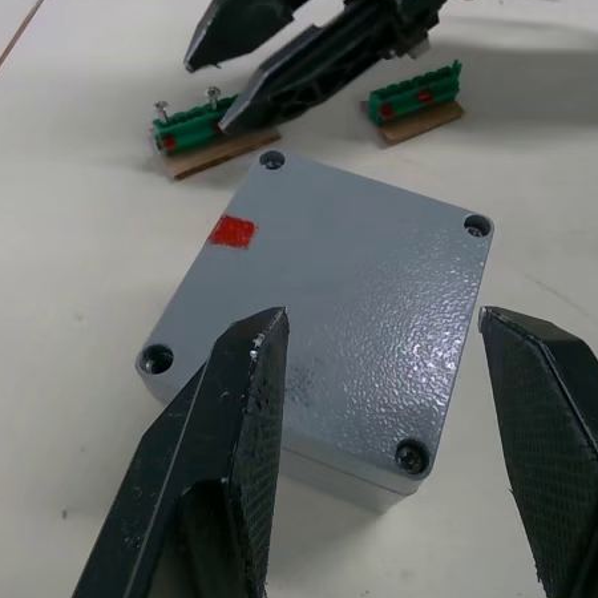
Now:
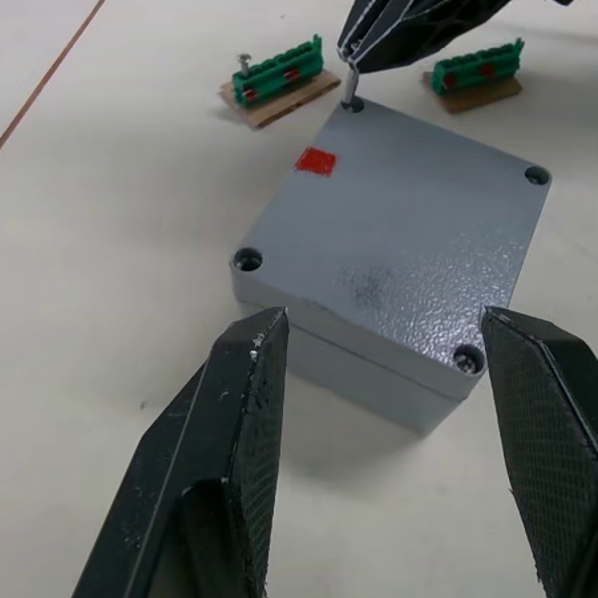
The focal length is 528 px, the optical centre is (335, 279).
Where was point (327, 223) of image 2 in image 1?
[246, 305]
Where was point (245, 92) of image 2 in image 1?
[162, 141]
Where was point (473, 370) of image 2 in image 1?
[420, 465]
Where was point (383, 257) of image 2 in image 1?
[311, 340]
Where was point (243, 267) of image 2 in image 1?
[153, 368]
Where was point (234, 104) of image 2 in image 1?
[157, 151]
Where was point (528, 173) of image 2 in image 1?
[468, 223]
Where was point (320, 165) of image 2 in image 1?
[237, 236]
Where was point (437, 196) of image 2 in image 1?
[369, 259]
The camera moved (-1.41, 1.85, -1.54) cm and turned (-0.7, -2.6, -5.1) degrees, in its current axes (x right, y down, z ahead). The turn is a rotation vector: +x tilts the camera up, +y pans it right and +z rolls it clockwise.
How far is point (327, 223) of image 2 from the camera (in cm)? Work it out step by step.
Same point in image 1: (246, 305)
Lens distortion: small
Without the rotation = (246, 305) rotated by (0.7, 2.6, 5.1) degrees = (269, 291)
Disparity in y = 291 - 223 = 68 px
Pixels from centre = 291 - 279 = 12 px
Depth = (focal length * move down - pixels from centre * move ahead) / disparity = (528 * 1.85 - 12 * (-1.54)) / 68 = (976.8 - (-18.48)) / 68 = 995.28 / 68 = 14.6 cm
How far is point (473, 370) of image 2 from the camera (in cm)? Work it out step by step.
Same point in image 1: (420, 465)
Lens distortion: small
Without the rotation = (420, 465) rotated by (0.7, 2.6, 5.1) degrees = (428, 467)
Disparity in y = 467 - 370 = 97 px
Pixels from centre = 467 - 279 = 188 px
Depth = (focal length * move down - pixels from centre * move ahead) / disparity = (528 * 1.85 - 188 * (-1.54)) / 97 = (976.8 - (-289.52)) / 97 = 1266.32 / 97 = 13.1 cm
